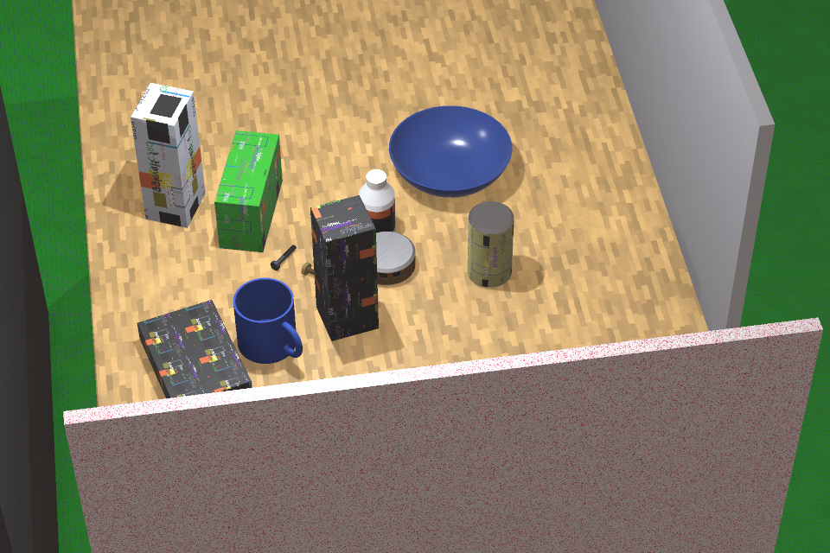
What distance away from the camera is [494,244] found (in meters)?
2.850

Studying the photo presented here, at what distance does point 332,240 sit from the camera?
270.3cm

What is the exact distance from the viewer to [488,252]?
9.393 feet

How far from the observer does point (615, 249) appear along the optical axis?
2975 mm

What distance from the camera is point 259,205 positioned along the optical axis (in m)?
2.906

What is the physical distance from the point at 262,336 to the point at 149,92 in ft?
1.362

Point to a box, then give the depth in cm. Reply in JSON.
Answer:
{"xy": [193, 352], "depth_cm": 279.3}

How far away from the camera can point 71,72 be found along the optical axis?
4.507 m

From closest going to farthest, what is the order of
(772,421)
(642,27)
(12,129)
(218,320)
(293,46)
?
(772,421) < (218,320) < (642,27) < (293,46) < (12,129)

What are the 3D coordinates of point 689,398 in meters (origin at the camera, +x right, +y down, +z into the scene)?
(0.340, 0.151, 2.447)

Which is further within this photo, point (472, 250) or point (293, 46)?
point (293, 46)

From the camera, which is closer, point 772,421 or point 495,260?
point 772,421

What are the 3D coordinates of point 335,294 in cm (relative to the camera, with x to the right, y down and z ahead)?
(-11.3, 2.5, 278.2)

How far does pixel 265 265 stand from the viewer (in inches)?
116.37

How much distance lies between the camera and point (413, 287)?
115.13 inches

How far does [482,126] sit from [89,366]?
1.173 meters

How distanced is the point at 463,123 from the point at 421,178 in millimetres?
120

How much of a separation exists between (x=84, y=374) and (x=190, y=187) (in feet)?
3.332
